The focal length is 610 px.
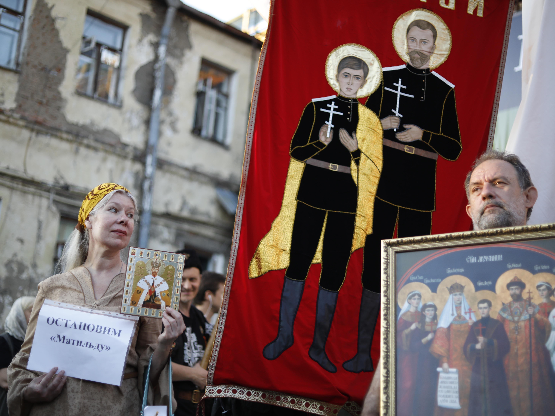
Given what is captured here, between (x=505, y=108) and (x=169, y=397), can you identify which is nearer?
(x=169, y=397)

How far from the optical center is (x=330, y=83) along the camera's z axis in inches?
150

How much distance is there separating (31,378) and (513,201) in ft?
7.69

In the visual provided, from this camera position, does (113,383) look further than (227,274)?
No

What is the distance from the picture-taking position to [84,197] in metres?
11.3

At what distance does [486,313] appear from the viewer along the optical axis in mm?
2138

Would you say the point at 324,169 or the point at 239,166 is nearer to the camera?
the point at 324,169

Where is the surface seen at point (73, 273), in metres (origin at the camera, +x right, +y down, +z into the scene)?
(-0.94, 0.30, 2.83)

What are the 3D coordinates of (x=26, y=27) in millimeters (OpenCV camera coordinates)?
(-4433, -3190, 10844)

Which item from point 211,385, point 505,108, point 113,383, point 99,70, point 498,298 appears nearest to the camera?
point 498,298

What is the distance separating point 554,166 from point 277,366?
6.80ft

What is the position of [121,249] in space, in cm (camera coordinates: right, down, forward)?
(-76, 20, 299)

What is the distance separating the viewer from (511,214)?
2.85m

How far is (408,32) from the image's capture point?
4.04 m

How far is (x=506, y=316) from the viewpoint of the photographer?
2109 millimetres

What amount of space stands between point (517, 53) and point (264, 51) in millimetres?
3741

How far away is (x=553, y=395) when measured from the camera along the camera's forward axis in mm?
1950

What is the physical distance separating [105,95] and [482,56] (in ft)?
30.4

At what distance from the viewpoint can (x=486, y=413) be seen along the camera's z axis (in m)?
2.01

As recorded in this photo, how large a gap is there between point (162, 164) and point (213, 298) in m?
7.03

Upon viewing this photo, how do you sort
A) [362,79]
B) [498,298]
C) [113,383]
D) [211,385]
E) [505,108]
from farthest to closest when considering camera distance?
[505,108], [362,79], [211,385], [113,383], [498,298]

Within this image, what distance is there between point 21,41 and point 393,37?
880cm

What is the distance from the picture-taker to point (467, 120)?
4.02m
